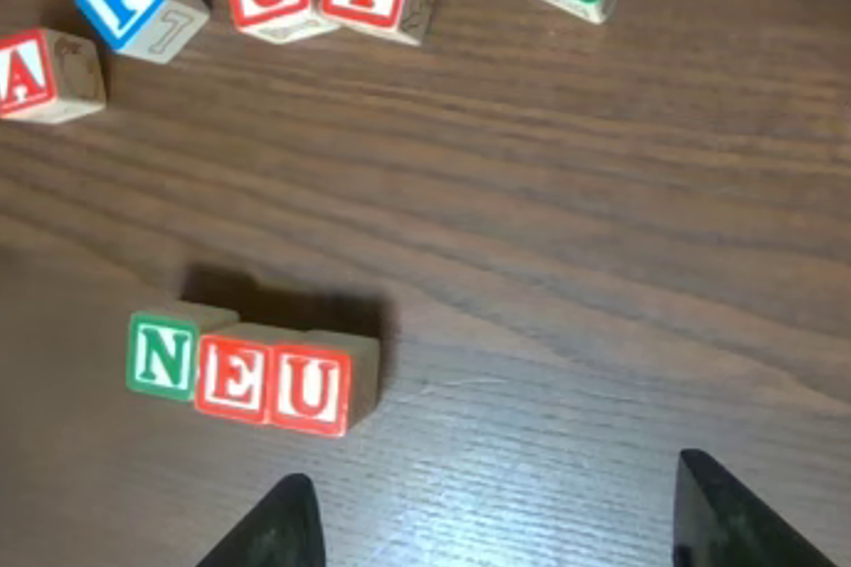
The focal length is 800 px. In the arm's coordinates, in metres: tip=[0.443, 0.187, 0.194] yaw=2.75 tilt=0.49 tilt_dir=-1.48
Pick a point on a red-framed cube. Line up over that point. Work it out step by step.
Red-framed cube: pixel (45, 72)
Spot straight below the gripper: (607, 337)
Error right in the picture ~ -0.211 m
Error up in the picture ~ 0.097 m
Picture right, in the arm's axes = (cos(yaw), sin(yaw)) = (cos(2.75), sin(2.75)) = (-0.924, 0.382)
Picture up, in the arm's axes = (-sin(yaw), cos(yaw)) = (-0.382, -0.924)
Move = error right * picture right + error up * picture up = -0.211 * (-0.924, 0.382) + 0.097 * (-0.382, -0.924) = (0.158, -0.170) m
Goal = tip + move = (0.443, 0.187) + (0.158, -0.170) = (0.601, 0.017) m
Distance to move = sqrt(0.158**2 + (-0.170)**2) = 0.232 m
Lined up before moving (within 0.02 m)? 0.232 >= 0.02, so no
